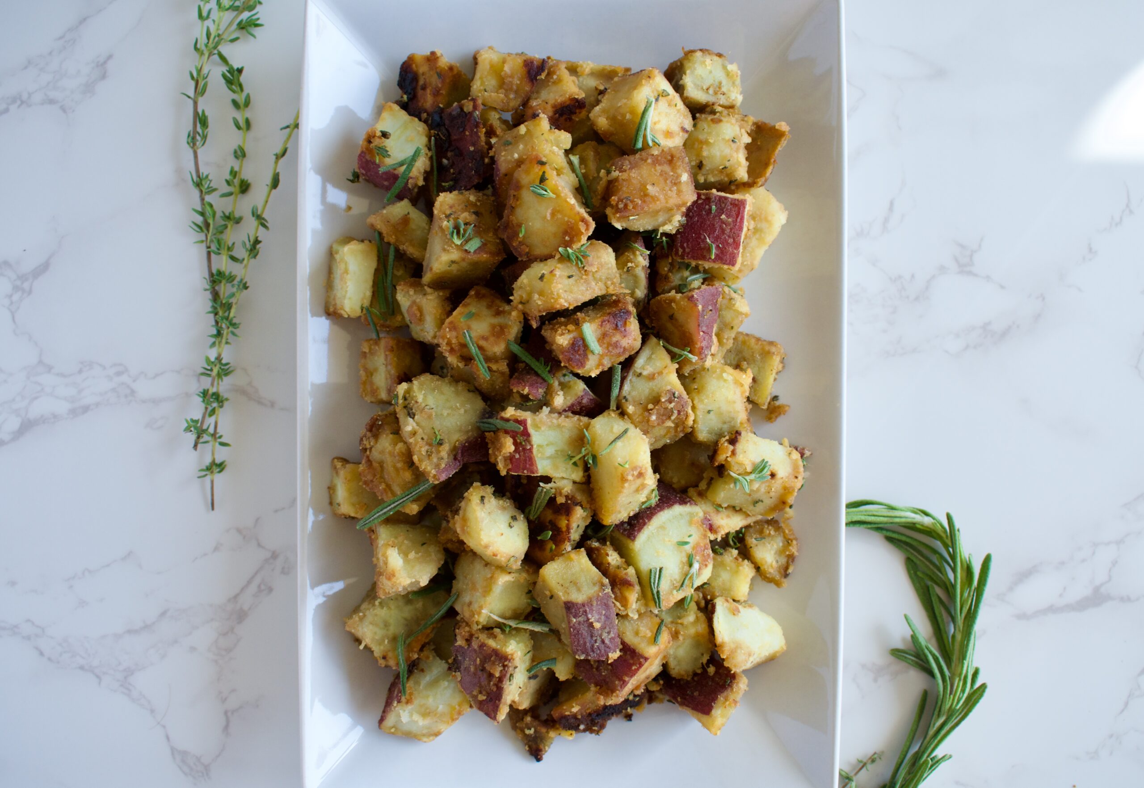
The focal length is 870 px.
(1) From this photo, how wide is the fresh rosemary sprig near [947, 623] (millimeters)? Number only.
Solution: 34
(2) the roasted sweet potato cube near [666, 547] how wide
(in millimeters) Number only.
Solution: 29
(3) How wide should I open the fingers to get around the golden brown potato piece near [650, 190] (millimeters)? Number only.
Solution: 30
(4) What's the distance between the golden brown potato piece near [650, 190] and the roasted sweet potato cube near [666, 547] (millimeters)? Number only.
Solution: 112
